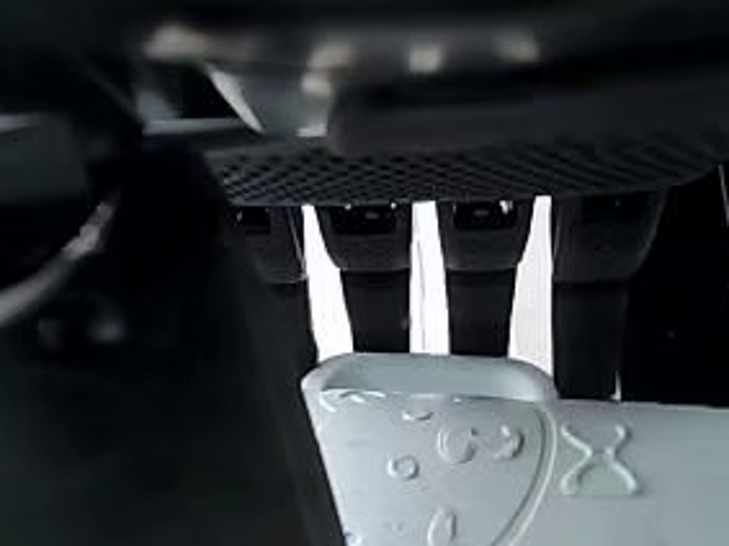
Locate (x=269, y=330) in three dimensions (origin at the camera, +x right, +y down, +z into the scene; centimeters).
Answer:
(-0.7, 0.5, 6.0)

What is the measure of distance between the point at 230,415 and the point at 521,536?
0.062m

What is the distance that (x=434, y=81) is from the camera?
0.176ft

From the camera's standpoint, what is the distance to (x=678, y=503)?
0.335ft

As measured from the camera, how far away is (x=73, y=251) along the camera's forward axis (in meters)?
0.049

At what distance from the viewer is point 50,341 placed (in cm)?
4.8

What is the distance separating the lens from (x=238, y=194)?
0.276ft

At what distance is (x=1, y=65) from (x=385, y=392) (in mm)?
82

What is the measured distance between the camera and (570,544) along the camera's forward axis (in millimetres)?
100

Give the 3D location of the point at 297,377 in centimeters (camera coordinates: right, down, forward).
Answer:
(-0.6, 0.9, 6.4)

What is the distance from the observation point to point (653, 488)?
0.103 m

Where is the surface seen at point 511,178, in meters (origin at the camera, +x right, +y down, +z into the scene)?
(0.015, -0.009, 0.082)

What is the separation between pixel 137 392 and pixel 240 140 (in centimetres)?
2.1

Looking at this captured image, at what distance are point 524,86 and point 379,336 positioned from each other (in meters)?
0.099

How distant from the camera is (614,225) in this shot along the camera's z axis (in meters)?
0.118

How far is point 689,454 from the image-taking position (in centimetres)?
10.6

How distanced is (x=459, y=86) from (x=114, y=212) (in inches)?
0.93
